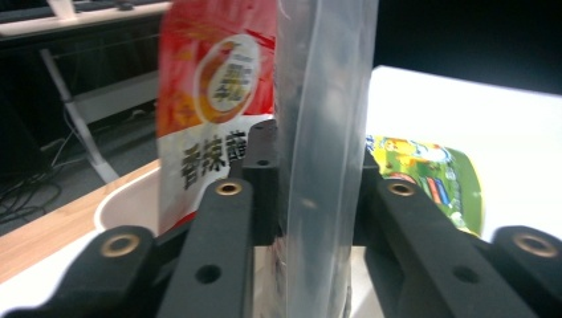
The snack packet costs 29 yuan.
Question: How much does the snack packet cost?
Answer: 29 yuan

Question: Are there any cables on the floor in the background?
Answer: Yes

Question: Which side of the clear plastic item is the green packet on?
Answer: The right side

Question: The bin seen at <125, 195> is how far from the pouch seen at <430, 172> in centimeters?
Answer: About 28.2 centimeters.

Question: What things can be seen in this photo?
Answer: Black gripper fingers, a clear plastic item, a red and white packet, a green packet, a white container, cables

